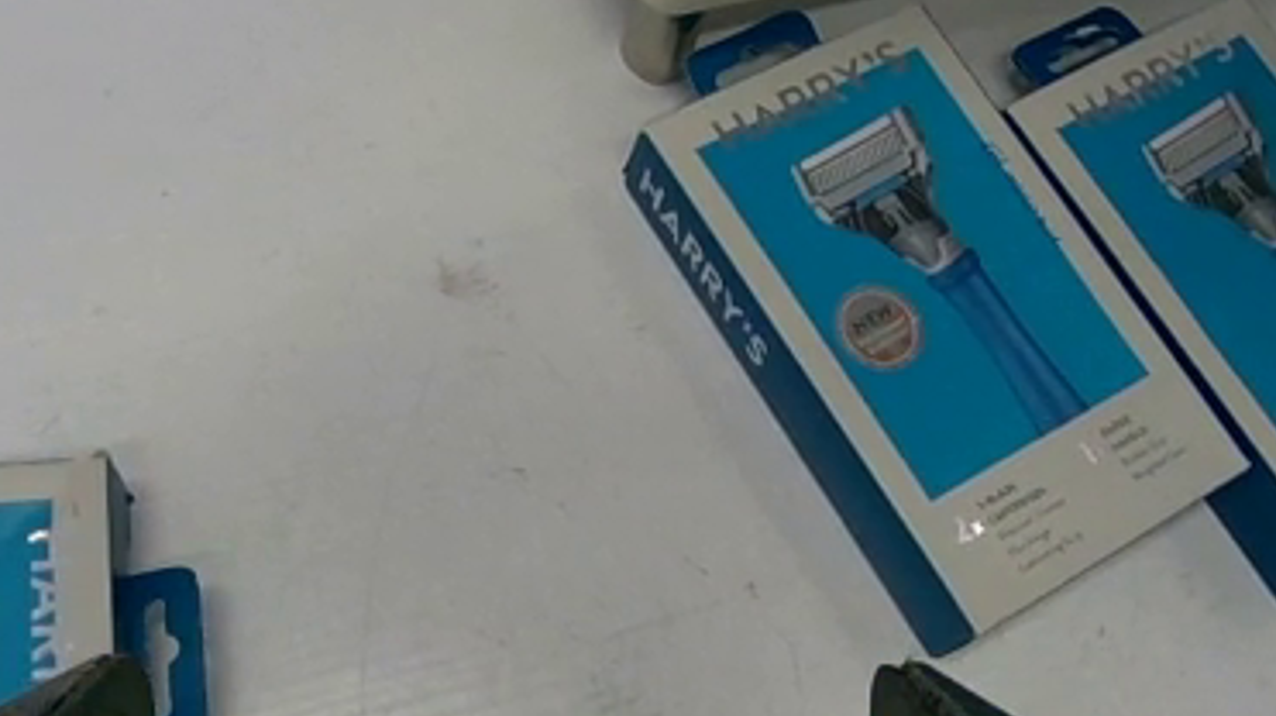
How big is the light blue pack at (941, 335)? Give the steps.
True size ≈ 18.5 cm
Edges: (769, 71), (1090, 564)
Apparent size = √((1090 − 769)² + (564 − 71)²) = 588 px
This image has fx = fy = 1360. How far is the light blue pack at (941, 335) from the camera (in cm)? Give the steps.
Depth = focal length × true size ÷ apparent size = 1360 × 18.5 ÷ 588 = 42.8 cm
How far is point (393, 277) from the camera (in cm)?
43.4
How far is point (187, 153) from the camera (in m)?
0.44
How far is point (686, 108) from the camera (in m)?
0.43
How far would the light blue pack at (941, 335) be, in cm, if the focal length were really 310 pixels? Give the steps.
Depth = focal length × true size ÷ apparent size = 310 × 18.5 ÷ 588 = 9.8 cm
